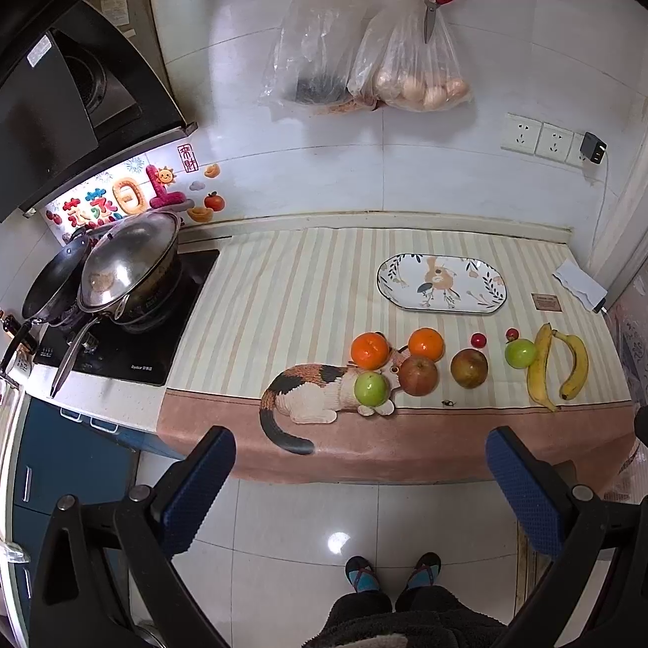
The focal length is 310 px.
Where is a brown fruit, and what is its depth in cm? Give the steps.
Pixel: (469, 365)
Edges: (453, 377), (486, 359)
Size in the image = √((486 − 453)² + (377 − 359)²) = 38 px
True size ≈ 6.3 cm
Depth = focal length × true size / size in the image = 310 × 6.3 / 38 = 51.4 cm
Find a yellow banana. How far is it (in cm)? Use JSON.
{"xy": [535, 379], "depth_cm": 48.3}
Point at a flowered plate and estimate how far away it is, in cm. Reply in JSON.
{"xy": [419, 282], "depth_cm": 64.0}
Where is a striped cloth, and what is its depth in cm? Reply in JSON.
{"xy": [283, 300], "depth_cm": 63.8}
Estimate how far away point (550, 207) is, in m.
0.65
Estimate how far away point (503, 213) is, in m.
0.69
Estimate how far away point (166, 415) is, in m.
0.50
